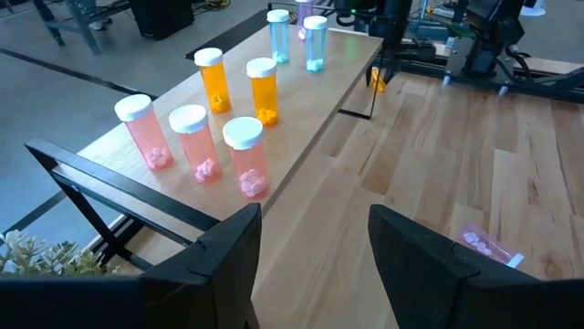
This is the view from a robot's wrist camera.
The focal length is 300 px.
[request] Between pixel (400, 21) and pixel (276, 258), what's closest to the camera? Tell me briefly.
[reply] I'd say pixel (276, 258).
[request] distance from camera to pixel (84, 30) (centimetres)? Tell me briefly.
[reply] Estimated at 253.5 cm.
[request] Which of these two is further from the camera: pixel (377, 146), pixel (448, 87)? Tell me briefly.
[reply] It would be pixel (448, 87).
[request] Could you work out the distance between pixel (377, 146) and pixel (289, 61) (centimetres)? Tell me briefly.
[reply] The distance is about 20.2 cm.
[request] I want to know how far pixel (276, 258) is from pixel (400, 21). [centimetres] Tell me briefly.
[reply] 39.3 cm
